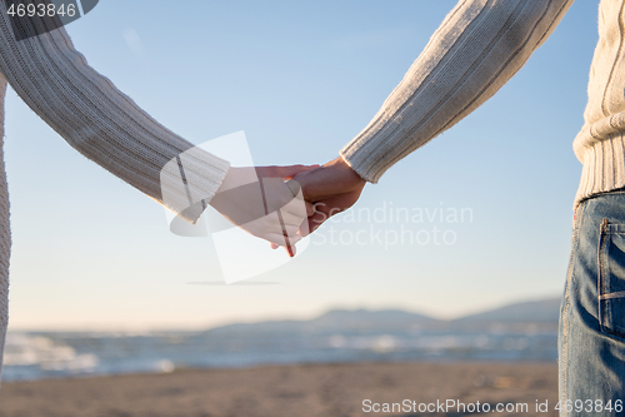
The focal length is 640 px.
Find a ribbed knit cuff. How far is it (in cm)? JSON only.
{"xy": [191, 182], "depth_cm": 79.0}
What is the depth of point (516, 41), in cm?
71.9
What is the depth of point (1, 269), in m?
0.766
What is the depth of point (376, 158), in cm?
79.9
